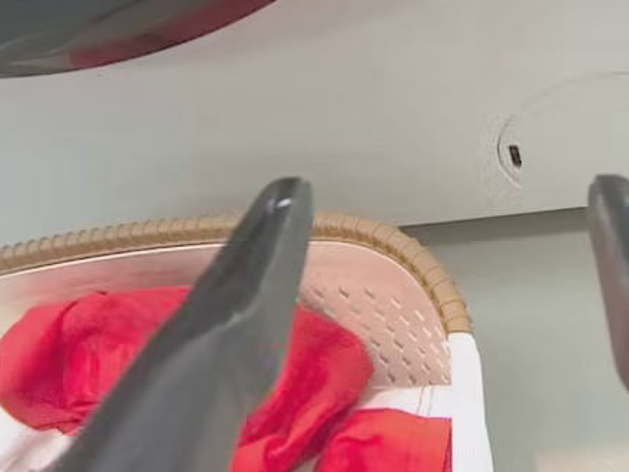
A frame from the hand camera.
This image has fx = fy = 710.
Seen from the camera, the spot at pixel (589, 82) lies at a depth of 29.8 centimeters.
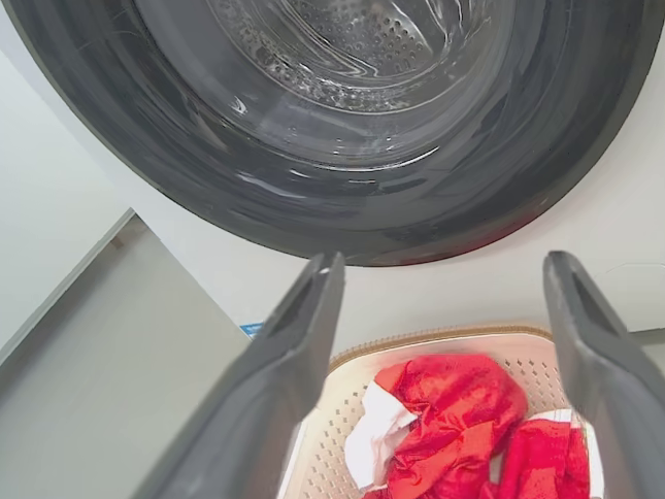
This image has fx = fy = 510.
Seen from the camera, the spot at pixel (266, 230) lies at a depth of 54.1 centimeters.
